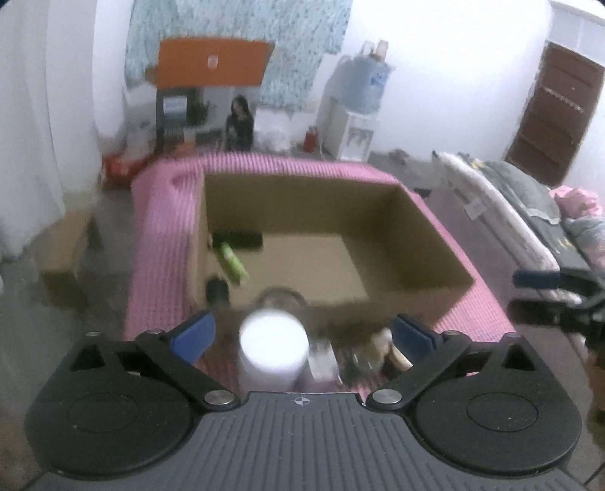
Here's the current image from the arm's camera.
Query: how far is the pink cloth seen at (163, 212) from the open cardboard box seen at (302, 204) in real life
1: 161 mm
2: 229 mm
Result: 2: 229 mm
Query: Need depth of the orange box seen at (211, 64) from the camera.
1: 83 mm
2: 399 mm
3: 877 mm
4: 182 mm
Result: 3: 877 mm
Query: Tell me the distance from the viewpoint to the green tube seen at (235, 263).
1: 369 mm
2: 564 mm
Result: 1: 369 mm
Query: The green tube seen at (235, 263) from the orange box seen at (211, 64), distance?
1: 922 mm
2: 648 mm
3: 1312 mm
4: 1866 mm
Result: 1: 922 mm
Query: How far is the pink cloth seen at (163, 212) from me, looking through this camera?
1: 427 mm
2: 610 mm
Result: 1: 427 mm
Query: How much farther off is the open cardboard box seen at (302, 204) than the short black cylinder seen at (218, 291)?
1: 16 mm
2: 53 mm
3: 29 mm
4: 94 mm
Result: 4: 94 mm
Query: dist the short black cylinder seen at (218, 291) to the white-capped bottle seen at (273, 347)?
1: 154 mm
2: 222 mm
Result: 1: 154 mm
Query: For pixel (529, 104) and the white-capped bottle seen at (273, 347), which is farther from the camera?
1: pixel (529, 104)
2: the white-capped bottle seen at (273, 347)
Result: 1: pixel (529, 104)
